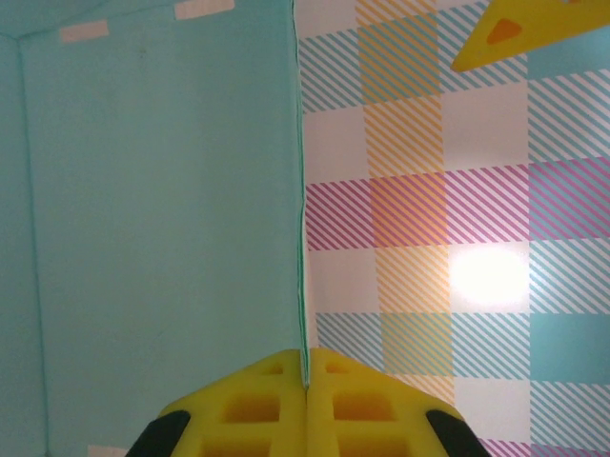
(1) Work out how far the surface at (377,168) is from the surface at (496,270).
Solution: Straight line: 0.185 metres.
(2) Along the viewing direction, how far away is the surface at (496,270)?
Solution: 0.439 metres, roughly.
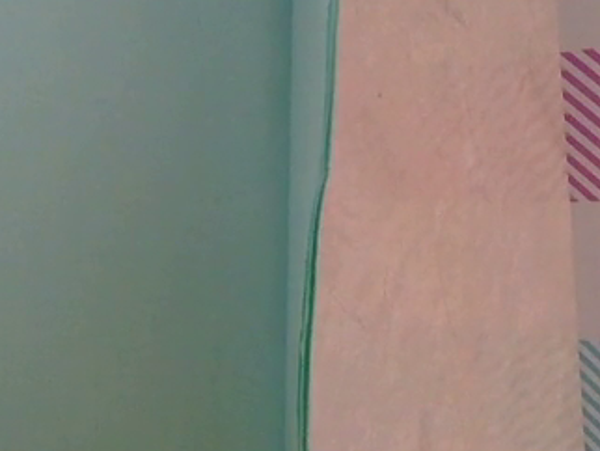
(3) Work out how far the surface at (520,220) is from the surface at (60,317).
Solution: Straight line: 0.254 metres.
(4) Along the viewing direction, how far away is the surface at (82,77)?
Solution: 0.155 metres, roughly.
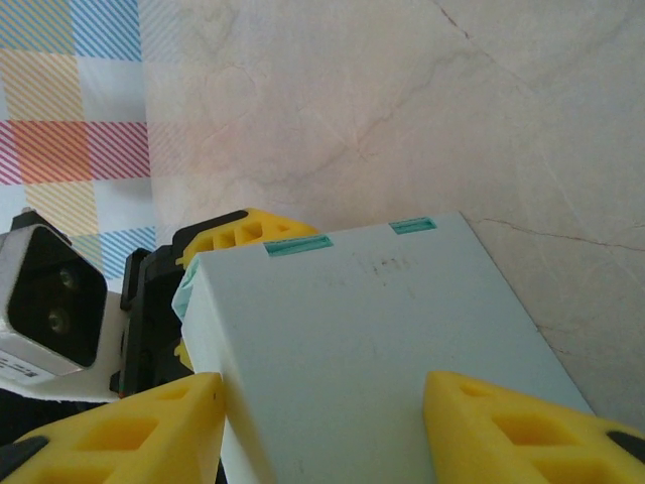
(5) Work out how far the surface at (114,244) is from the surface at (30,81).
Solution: Straight line: 0.259 metres.
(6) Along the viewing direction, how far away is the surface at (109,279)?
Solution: 0.670 metres, roughly.
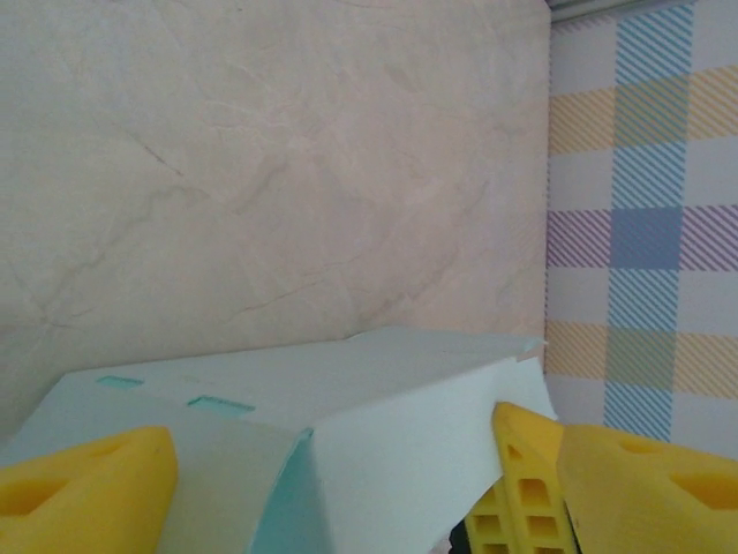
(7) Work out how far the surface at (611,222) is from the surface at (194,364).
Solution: Straight line: 0.665 metres.
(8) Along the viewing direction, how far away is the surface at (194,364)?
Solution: 0.166 metres, roughly.
